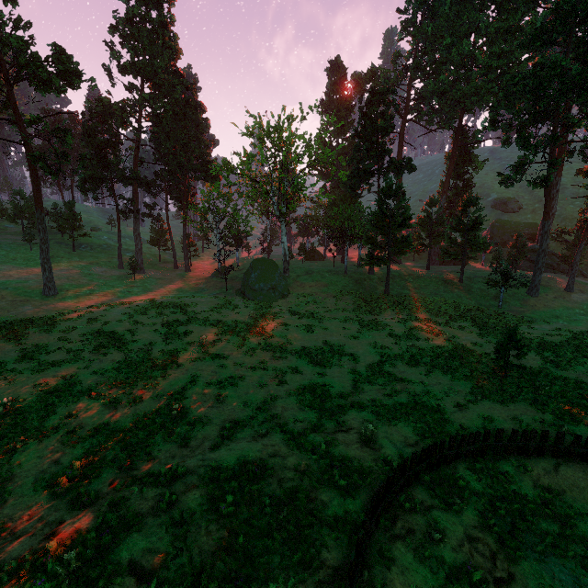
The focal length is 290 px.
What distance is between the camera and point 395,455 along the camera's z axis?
1198cm

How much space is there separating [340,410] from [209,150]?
47049 millimetres

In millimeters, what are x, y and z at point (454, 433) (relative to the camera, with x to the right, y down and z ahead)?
(7558, 6562, 13859)

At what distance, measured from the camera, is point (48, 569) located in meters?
6.45

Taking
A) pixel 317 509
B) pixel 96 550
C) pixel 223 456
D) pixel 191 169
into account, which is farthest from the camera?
pixel 191 169

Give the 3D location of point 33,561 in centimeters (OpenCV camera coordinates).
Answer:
(-625, 643, 705)

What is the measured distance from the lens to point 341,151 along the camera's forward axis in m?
62.0

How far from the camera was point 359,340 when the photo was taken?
25.7 metres

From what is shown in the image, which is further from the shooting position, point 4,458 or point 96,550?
point 4,458

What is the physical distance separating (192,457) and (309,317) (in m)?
21.4

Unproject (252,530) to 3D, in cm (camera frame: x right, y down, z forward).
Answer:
(-112, 637, 791)

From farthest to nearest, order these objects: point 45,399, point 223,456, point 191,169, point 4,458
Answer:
point 191,169
point 45,399
point 4,458
point 223,456

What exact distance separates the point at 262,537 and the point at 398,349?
61.0 feet

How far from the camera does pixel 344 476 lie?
10.0 meters

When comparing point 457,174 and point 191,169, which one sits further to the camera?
point 457,174

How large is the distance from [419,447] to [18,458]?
16321mm

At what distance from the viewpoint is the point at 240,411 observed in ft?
49.2

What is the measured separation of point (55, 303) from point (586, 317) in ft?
185

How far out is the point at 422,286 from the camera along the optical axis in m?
40.2

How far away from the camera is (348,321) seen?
1212 inches

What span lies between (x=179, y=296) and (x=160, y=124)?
88.9ft

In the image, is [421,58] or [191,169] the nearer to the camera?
[191,169]

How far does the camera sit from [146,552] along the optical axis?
7.04 m
